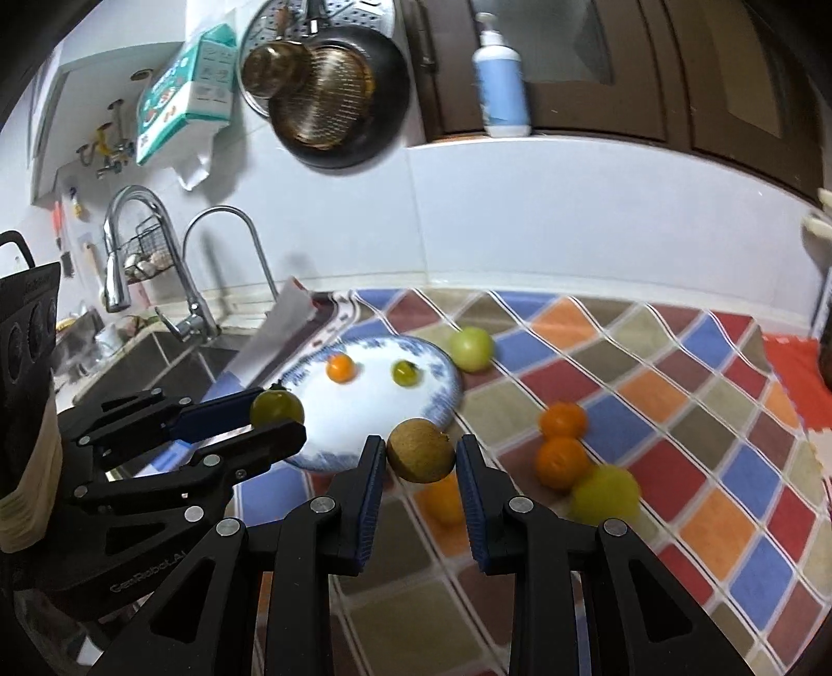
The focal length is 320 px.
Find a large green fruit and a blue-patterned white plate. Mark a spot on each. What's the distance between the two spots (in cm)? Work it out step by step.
Large green fruit: at (472, 346), depth ~ 33.3 cm
Blue-patterned white plate: at (342, 414), depth ~ 32.6 cm
Gap in the image plane ~ 15.3 cm
Depth gap = 33.3 - 32.6 = 0.7 cm
Total distance = sqrt(gap in the image plane**2 + depth gap**2) = sqrt(15.3**2 + 0.7**2) = 15.3 cm
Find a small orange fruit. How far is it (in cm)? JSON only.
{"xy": [561, 463], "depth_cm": 20.5}
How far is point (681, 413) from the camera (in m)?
0.244
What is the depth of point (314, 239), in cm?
48.9
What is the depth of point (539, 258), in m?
0.394
